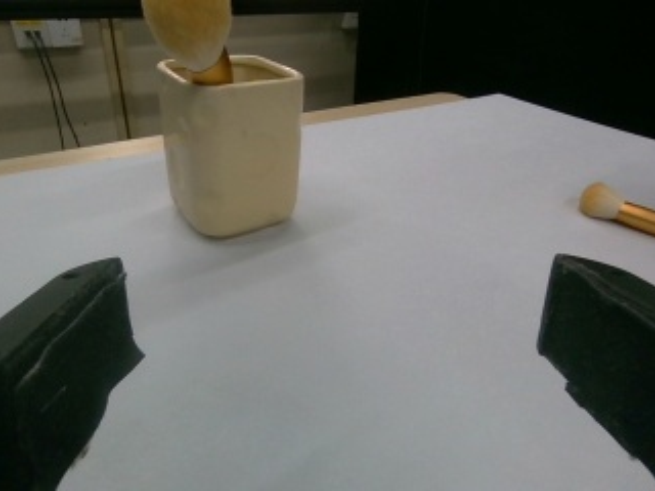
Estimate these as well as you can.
Question: For this image, determine the depth of the point at (9, 256). Answer in cm. Round it.
Answer: Approximately 28 centimeters

Question: Is the point at (469, 471) nearer to the point the photo was taken from than the point at (516, 35)? True or false?
Answer: True

Question: Please report the distance between the lens and the point at (5, 33). Answer in cm. Round it.
Answer: Approximately 111 centimeters

Question: The point at (608, 213): how much farther than the point at (9, 402) in cm? Round it.
Answer: Approximately 33 centimeters

Question: Distance of the point at (234, 52) from the lens in cm? Round it.
Answer: Approximately 158 centimeters

